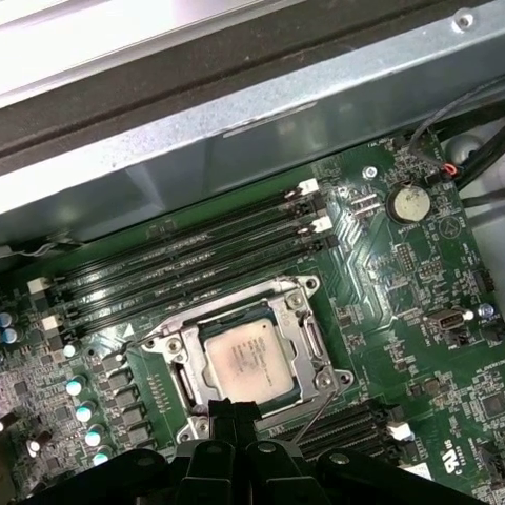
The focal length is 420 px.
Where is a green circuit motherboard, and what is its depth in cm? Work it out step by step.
Location: (362, 230)
Edges: (12, 458), (497, 309)
Span in pixels = √((497 - 12)² + (458 - 309)²) = 507 px
Physical span ≈ 28.0 cm
Distance = focal length · physical span / span in pixels = 420 · 28.0 / 507 = 23.2 cm
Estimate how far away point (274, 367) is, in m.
0.221
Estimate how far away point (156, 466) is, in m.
0.100
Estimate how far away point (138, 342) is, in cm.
22.7
